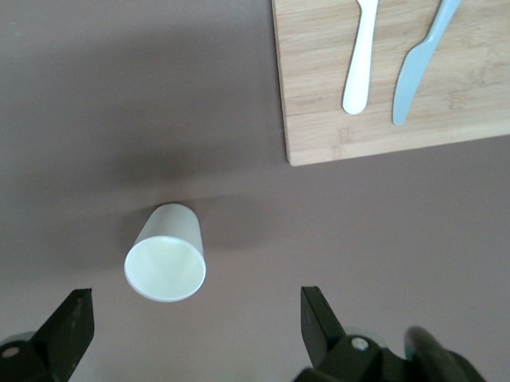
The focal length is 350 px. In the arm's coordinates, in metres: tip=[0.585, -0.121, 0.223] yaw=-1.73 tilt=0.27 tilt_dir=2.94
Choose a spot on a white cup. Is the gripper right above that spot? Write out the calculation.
White cup: pixel (164, 263)
Going straight down, the gripper lands at: (209, 140)
Error right in the picture ≈ -0.050 m
Error up in the picture ≈ -0.124 m
Picture right, in the arm's axes = (cos(yaw), sin(yaw)) = (cos(-1.73), sin(-1.73)) = (-0.159, -0.987)
Picture up, in the arm's axes = (-sin(yaw), cos(yaw)) = (0.987, -0.159)
Move = error right * picture right + error up * picture up = -0.050 * (-0.159, -0.987) + (-0.124) * (0.987, -0.159) = (-0.114, 0.069) m
Target = tip + move = (0.585, -0.121) + (-0.114, 0.069) = (0.471, -0.052) m
Distance to move = sqrt((-0.114)^2 + 0.069^2) = 0.133 m
Lined up (within 0.02 m)? 0.133 >= 0.02, so no
